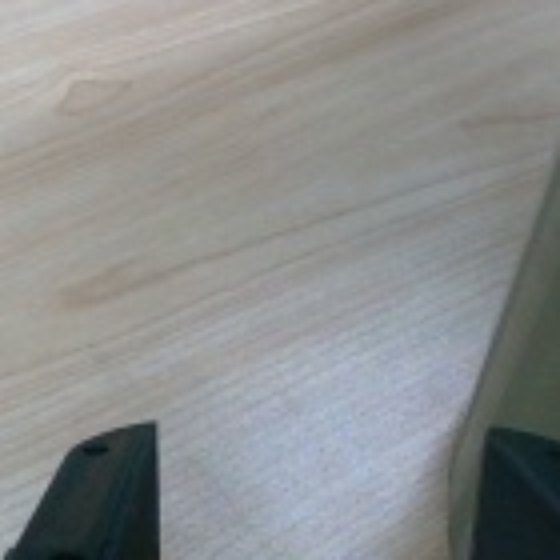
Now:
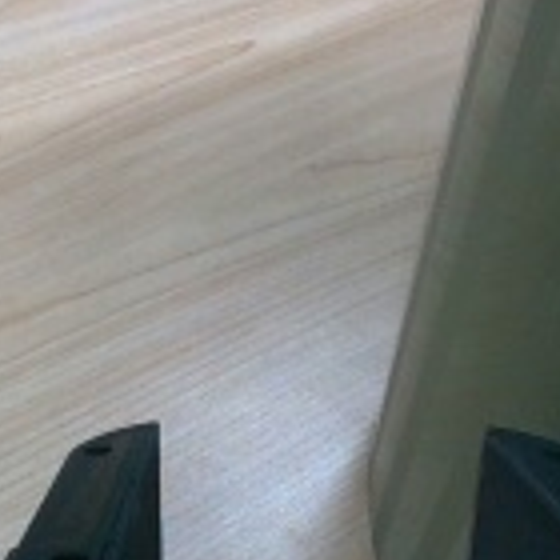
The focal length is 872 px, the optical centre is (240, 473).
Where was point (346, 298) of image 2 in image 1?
[506, 266]
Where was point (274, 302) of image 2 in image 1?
[429, 268]
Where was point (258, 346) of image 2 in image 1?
[414, 315]
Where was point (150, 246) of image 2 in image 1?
[294, 204]
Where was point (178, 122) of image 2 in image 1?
[318, 71]
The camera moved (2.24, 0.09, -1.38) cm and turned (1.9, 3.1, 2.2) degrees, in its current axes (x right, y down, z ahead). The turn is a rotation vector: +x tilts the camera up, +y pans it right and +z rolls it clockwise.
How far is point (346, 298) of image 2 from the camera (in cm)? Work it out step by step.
In image 1: (506, 266)
Lens distortion: small
Corrected for the turn = (506, 266) rotated by (-1.9, -3.1, -2.2) degrees = (446, 290)
Shift in x = 446 - 346 = 100 px
Pixels from centre = 446 - 240 = 206 px
Depth = (focal length * move right - pixels from centre * move ahead) / shift = (872 * 2.24 - 206 * (-1.38)) / 100 = (1953.28 - (-284.28)) / 100 = 2237.56 / 100 = 22.4 cm
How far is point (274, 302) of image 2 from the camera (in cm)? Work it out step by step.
In image 1: (429, 268)
Lens distortion: small
Corrected for the turn = (429, 268) rotated by (-1.9, -3.1, -2.2) degrees = (372, 294)
Shift in x = 372 - 274 = 98 px
Pixels from centre = 372 - 240 = 132 px
Depth = (focal length * move right - pixels from centre * move ahead) / shift = (872 * 2.24 - 132 * (-1.38)) / 98 = (1953.28 - (-182.16)) / 98 = 2135.44 / 98 = 21.8 cm
